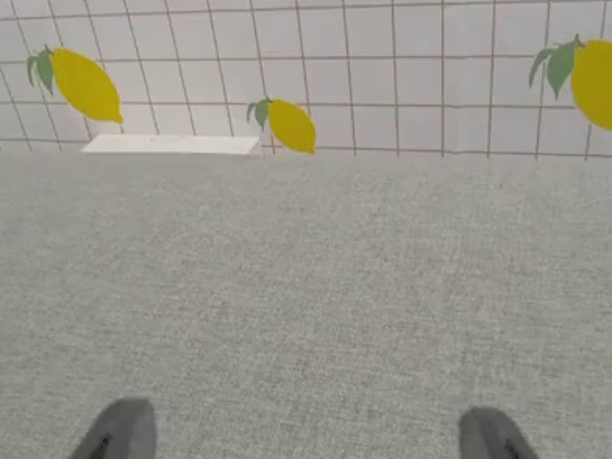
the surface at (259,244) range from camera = 27 centimetres.
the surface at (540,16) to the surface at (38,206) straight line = 57 centimetres.
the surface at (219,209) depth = 30 centimetres.
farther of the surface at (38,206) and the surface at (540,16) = The surface at (540,16).
